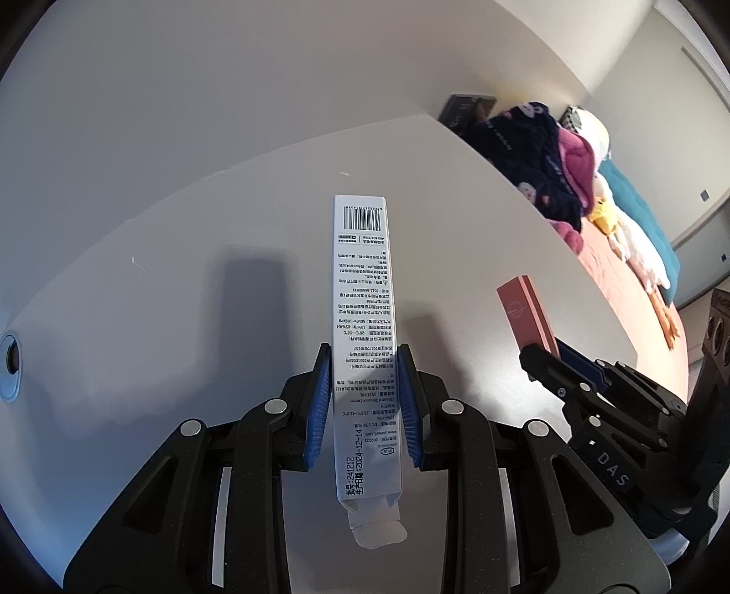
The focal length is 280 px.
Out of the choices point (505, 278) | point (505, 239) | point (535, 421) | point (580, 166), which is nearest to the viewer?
point (535, 421)

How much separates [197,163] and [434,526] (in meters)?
0.316

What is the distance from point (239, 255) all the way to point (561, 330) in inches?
11.60

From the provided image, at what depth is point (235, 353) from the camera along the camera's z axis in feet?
0.492

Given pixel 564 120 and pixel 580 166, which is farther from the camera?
pixel 564 120

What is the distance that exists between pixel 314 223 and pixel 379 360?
13.3 centimetres

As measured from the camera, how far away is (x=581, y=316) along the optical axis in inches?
9.90

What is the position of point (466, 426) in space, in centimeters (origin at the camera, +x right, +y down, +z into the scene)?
(2.8, 3.8, 6.8)

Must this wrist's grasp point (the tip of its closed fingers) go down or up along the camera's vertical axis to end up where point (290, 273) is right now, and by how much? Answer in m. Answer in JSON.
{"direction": "up", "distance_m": 0.046}

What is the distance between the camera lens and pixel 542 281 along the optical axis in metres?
0.253

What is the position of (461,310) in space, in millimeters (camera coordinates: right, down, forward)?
(73, 15, 208)

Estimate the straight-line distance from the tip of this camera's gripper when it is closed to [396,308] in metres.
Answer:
0.070

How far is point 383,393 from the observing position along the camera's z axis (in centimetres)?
10.3

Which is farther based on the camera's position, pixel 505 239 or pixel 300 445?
pixel 505 239

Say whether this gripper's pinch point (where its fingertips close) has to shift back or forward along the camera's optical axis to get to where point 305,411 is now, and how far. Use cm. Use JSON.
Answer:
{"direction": "back", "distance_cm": 5.5}

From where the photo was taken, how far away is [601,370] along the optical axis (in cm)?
12.2

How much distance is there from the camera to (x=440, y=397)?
3.31 inches

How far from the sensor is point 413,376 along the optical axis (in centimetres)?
9.3

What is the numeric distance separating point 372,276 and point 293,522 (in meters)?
0.143

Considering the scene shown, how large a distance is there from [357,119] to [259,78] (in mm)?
141

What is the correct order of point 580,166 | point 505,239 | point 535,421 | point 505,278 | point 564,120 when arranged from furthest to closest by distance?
point 564,120 → point 580,166 → point 505,239 → point 505,278 → point 535,421

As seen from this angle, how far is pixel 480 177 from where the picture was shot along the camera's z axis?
0.303m

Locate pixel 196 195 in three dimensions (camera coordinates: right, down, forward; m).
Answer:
(-0.138, -0.077, 0.188)

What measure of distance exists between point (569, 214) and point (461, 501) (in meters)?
0.510

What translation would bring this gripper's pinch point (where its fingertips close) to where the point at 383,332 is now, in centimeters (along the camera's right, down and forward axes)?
(0.7, -1.8, -1.9)

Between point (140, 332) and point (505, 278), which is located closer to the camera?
point (140, 332)

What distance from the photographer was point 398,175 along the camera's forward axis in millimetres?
259
